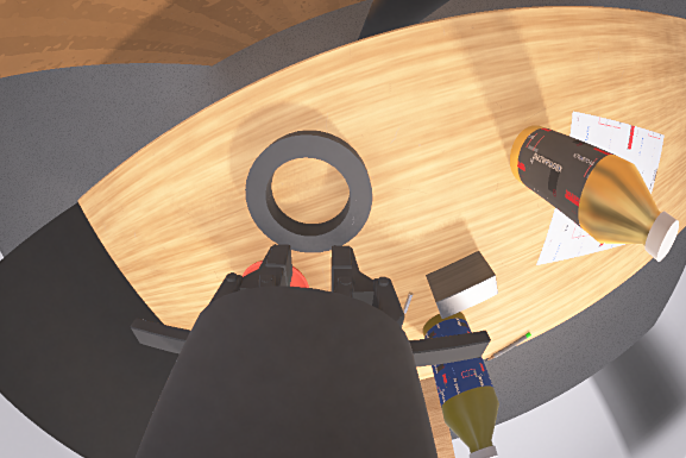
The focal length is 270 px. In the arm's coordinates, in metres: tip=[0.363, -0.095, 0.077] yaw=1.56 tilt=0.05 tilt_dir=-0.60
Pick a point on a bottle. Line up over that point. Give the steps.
Bottle: pixel (592, 189)
Spot straight below the gripper: (325, 175)
Gap right in the image ~ 0.191 m
Gap up in the image ~ 0.041 m, after correcting for the viewing angle (in raw pixels, the point is below the landing spot)
Image right, in the arm's axes = (cos(yaw), sin(yaw)) = (cos(1.56), sin(1.56)) = (0.011, 1.000)
Image up, in the arm's axes = (-sin(yaw), cos(yaw)) = (-1.000, 0.011)
Move = gap right * image right + gap up * image up = 0.191 * (0.011, 1.000) + 0.041 * (-1.000, 0.011) = (-0.039, 0.191) m
New position = tip + move = (0.363, -0.095) + (-0.039, 0.191) = (0.324, 0.096) m
Distance to move = sqrt((-0.039)**2 + 0.191**2) = 0.195 m
Lined up before moving (within 0.02 m)? 0.195 >= 0.02, so no
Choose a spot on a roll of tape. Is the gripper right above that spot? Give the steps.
Roll of tape: pixel (291, 227)
Spot straight below the gripper: (325, 175)
Gap right in the image ~ -0.031 m
Gap up in the image ~ -0.048 m
Image right, in the arm's axes = (cos(yaw), sin(yaw)) = (cos(1.56), sin(1.56)) = (0.011, 1.000)
Image up, in the arm's axes = (-sin(yaw), cos(yaw)) = (-1.000, 0.011)
Move = gap right * image right + gap up * image up = -0.031 * (0.011, 1.000) + (-0.048) * (-1.000, 0.011) = (0.048, -0.032) m
New position = tip + move = (0.363, -0.095) + (0.048, -0.032) = (0.411, -0.127) m
Distance to move = sqrt(0.048**2 + (-0.032)**2) = 0.058 m
Lined up (within 0.02 m)? 0.058 >= 0.02, so no
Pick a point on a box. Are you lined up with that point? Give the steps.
Box: pixel (463, 284)
Spot straight below the gripper: (325, 175)
Gap right in the image ~ 0.148 m
Gap up in the image ~ -0.102 m
Image right, in the arm's axes = (cos(yaw), sin(yaw)) = (cos(1.56), sin(1.56)) = (0.011, 1.000)
Image up, in the arm's axes = (-sin(yaw), cos(yaw)) = (-1.000, 0.011)
Move = gap right * image right + gap up * image up = 0.148 * (0.011, 1.000) + (-0.102) * (-1.000, 0.011) = (0.104, 0.147) m
New position = tip + move = (0.363, -0.095) + (0.104, 0.147) = (0.467, 0.052) m
Distance to move = sqrt(0.104**2 + 0.147**2) = 0.180 m
Lined up (within 0.02 m)? 0.180 >= 0.02, so no
